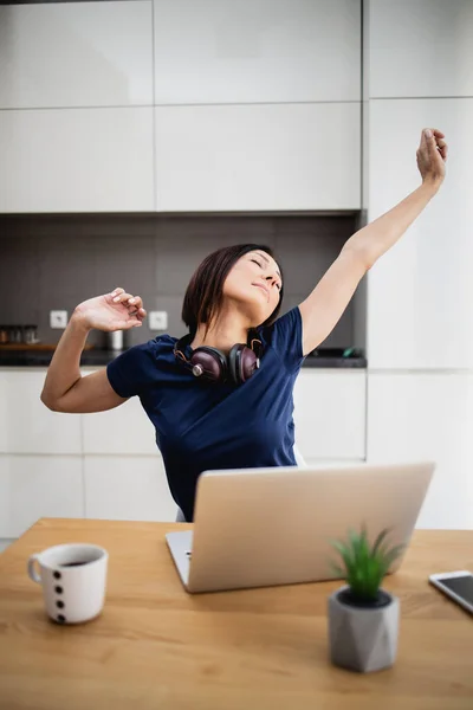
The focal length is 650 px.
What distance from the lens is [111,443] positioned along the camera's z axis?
2.82 meters

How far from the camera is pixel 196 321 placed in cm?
143

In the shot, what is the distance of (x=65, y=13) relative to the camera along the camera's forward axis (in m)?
2.87

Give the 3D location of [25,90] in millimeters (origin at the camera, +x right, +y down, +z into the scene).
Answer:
(-942, -1180, 2912)

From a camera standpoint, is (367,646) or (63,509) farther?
(63,509)

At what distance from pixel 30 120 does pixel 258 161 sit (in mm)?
1043

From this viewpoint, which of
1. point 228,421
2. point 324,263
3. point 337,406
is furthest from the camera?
point 324,263

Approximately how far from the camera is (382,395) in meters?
2.75

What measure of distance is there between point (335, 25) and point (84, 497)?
90.7 inches

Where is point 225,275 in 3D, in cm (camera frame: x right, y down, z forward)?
(-2, -17, 135)

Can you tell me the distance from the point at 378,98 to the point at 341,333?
3.67 feet

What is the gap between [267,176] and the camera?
113 inches

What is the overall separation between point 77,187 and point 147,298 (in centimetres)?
68

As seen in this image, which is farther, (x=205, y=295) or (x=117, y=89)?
(x=117, y=89)

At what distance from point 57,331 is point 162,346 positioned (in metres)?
2.15

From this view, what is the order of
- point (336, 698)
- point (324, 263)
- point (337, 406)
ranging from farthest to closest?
point (324, 263) → point (337, 406) → point (336, 698)

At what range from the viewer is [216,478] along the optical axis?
0.80m

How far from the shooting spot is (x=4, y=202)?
2.97 metres

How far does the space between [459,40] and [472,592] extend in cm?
247

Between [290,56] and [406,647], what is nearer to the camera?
[406,647]

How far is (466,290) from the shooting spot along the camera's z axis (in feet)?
8.91

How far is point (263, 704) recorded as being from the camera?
25.4 inches

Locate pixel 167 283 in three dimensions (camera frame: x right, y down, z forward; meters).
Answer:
(-0.36, -0.37, 3.36)
